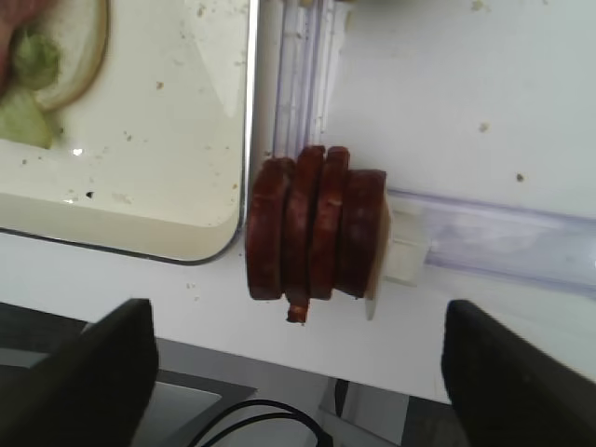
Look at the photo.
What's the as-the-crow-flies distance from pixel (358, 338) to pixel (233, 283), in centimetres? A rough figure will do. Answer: About 7 cm
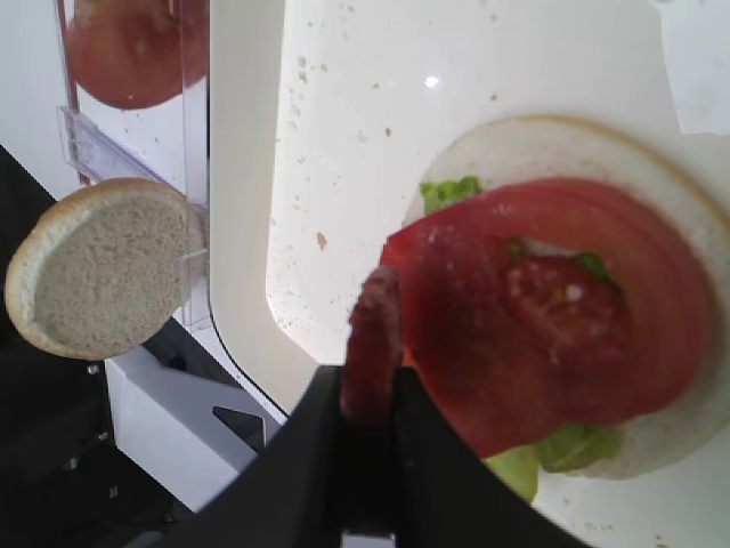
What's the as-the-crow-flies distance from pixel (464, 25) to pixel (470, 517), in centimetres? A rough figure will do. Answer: About 12 cm
